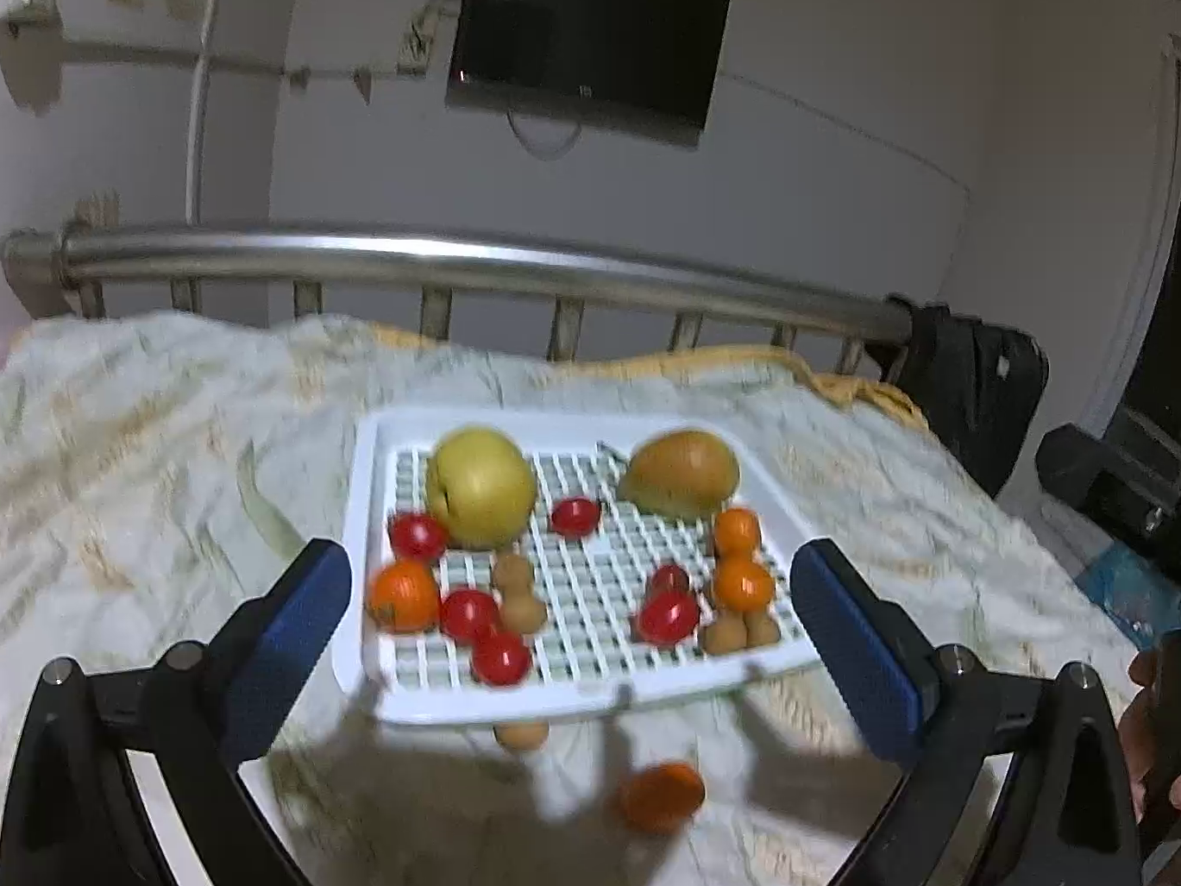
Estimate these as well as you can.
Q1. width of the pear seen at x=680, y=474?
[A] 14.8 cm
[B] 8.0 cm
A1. B

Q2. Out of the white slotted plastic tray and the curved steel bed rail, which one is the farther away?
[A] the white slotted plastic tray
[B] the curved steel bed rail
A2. B

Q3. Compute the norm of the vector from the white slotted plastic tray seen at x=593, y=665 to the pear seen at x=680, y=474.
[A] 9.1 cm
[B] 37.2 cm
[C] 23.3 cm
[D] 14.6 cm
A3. D

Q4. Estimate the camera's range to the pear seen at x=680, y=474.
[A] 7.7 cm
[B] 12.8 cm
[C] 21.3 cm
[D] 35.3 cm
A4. D

